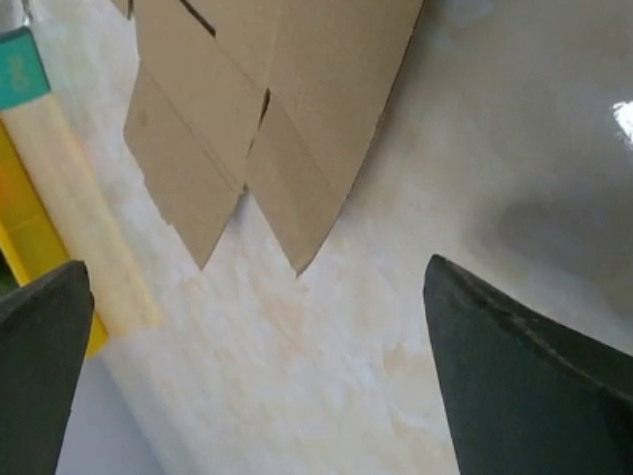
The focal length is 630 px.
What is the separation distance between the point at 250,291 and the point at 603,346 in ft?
0.691

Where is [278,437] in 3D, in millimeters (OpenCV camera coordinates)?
(-22, 113, 366)

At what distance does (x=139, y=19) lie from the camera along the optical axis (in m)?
0.254

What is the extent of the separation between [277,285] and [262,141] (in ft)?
0.240

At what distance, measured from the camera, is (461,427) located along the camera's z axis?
0.130 m

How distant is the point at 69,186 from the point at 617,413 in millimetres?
539

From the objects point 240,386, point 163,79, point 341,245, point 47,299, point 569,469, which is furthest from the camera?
point 240,386

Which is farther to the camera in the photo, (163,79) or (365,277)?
(163,79)

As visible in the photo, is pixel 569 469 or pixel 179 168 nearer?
pixel 569 469

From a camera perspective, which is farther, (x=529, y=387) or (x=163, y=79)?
(x=163, y=79)

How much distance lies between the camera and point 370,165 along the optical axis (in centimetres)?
17.5

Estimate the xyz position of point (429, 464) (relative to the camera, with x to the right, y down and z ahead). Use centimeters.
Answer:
(3.9, 8.0, 23.0)

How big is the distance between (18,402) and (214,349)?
0.960 ft

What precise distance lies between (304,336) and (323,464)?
0.305 feet

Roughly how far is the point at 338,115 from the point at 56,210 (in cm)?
57.0

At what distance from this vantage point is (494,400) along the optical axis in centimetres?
11.1

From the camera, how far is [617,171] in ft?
0.380

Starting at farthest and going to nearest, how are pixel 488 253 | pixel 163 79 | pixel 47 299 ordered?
pixel 163 79 → pixel 488 253 → pixel 47 299

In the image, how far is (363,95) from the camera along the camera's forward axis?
0.162 m

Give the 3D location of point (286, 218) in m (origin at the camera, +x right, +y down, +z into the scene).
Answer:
(-0.011, -0.007, 0.227)

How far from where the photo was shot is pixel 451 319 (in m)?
0.135

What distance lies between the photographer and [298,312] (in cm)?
26.2

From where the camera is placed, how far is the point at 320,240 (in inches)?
8.35
